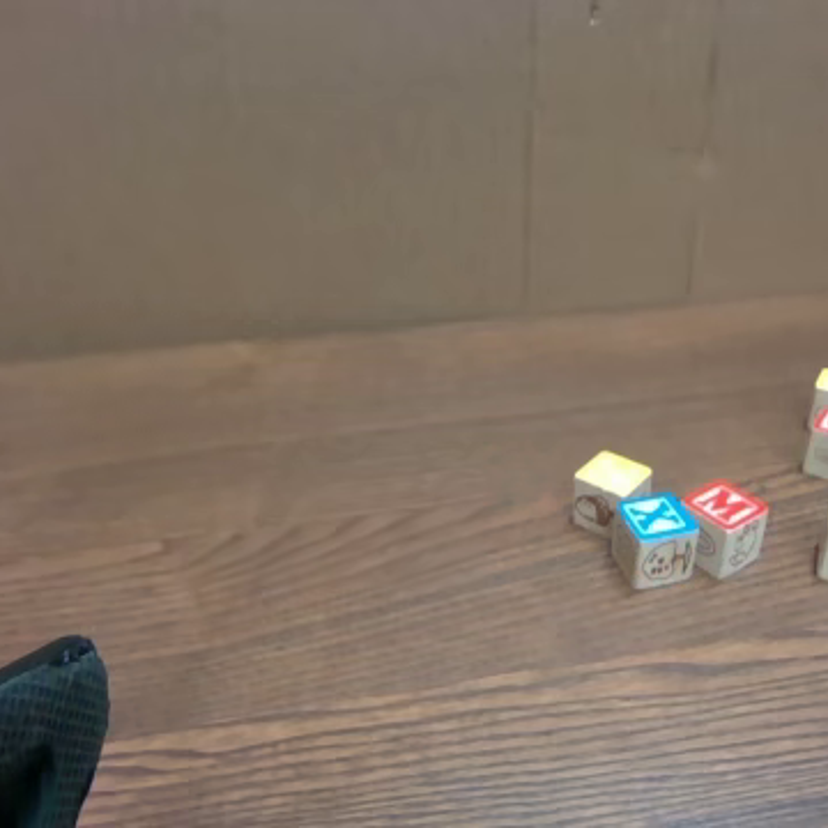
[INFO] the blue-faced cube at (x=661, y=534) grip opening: 0.039 m.
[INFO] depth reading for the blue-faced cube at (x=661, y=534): 0.338 m.
